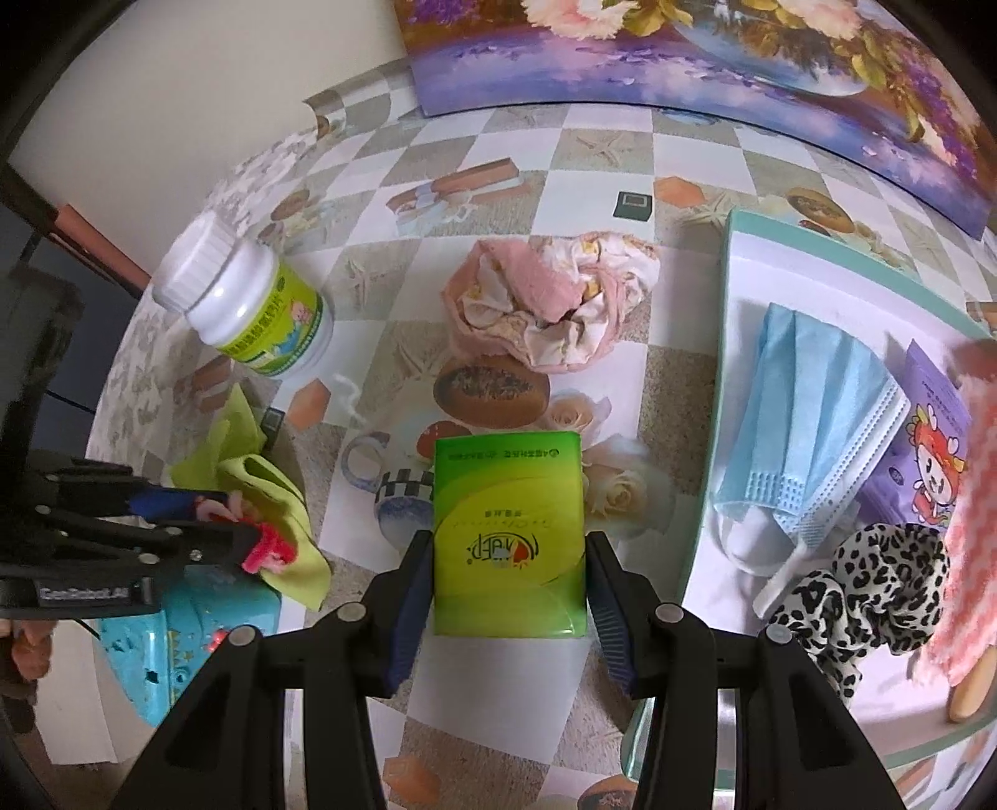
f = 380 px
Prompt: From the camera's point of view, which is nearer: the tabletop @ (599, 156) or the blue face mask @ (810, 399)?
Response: the blue face mask

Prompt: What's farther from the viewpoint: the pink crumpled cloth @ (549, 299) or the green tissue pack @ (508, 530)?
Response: the pink crumpled cloth

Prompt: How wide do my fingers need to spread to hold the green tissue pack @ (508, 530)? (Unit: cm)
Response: 4.4 centimetres

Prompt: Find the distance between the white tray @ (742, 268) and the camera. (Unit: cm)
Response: 14.5 centimetres

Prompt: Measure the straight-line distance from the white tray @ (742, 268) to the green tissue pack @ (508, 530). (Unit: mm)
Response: 161 millimetres

